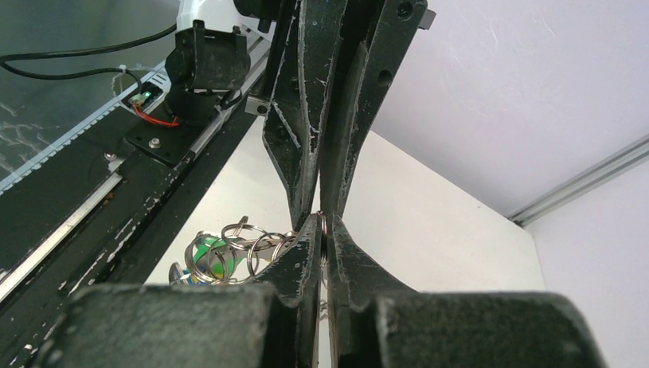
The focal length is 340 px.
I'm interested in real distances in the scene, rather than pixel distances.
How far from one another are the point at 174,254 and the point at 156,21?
433 mm

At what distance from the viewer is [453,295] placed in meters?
0.034

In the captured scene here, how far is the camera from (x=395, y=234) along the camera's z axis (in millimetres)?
592

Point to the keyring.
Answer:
(227,246)

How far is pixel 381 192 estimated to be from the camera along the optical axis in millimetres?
641

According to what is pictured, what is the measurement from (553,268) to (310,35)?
810 mm

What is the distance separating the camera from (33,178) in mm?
356

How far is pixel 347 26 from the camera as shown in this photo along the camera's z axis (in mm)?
171

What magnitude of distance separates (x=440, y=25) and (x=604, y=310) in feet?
1.963

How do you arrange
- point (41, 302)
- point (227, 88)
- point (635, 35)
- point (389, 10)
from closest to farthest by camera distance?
1. point (389, 10)
2. point (41, 302)
3. point (227, 88)
4. point (635, 35)

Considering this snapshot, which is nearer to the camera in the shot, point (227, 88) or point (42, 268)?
point (42, 268)

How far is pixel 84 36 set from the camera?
49.5 centimetres

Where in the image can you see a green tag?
(201, 254)

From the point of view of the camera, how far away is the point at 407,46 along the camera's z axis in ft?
0.555

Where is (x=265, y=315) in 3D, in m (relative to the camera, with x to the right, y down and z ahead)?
(-0.006, 0.012, 0.032)

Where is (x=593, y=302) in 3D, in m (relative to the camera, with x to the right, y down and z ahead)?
(0.504, 0.221, 0.629)

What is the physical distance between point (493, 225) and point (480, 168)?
0.142 metres

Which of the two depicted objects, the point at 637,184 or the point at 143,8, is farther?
the point at 637,184

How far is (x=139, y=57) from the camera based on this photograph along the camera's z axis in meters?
0.521
